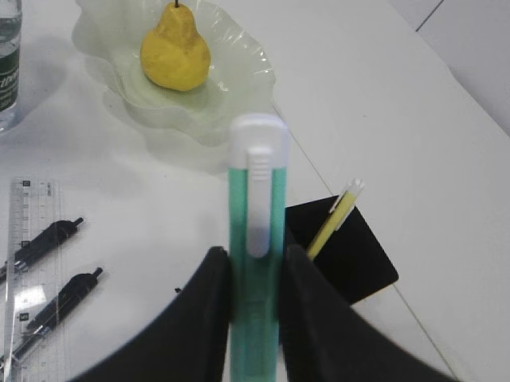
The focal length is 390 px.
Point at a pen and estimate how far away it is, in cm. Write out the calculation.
Position in the image: (78, 286)
Endpoints: (46, 306), (61, 320)
Size in the image = √((61 - 46)² + (320 - 306)²) = 21 px
Real size ≈ 1.4 cm
Distance from the camera = focal length × real size / size in the image = 390 × 1.4 / 21 = 26.0 cm
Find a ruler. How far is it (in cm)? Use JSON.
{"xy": [33, 286], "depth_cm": 26.7}
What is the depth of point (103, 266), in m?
0.299
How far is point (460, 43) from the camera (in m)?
0.913
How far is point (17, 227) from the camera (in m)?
0.287
